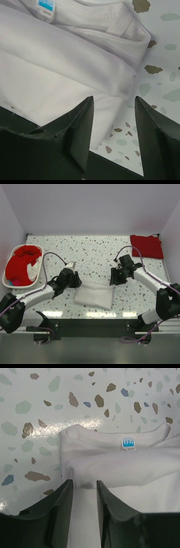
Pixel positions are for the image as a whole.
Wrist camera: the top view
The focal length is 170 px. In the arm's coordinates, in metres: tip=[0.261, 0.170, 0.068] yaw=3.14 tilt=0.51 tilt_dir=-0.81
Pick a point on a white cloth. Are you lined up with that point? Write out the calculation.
White cloth: at (39, 60)
Going straight down, the gripper lands at: (122, 88)
Gap right in the image ≈ -0.086 m
Gap up in the image ≈ 0.022 m
Image right, in the arm's axes = (cos(yaw), sin(yaw)) = (cos(3.14), sin(3.14)) = (-1.000, 0.002)
Image up, in the arm's axes = (-sin(yaw), cos(yaw)) = (-0.002, -1.000)
Move = gap right · image right + gap up · image up = -0.086 · (-1.000, 0.002) + 0.022 · (-0.002, -1.000) = (0.086, -0.022) m
Target = tip + move = (0.261, 0.170) + (0.086, -0.022) = (0.347, 0.148) m
Length of the move = √(0.086² + (-0.022)²) = 0.089 m
Lined up (within 0.02 m)? 0.089 ≥ 0.02, so no
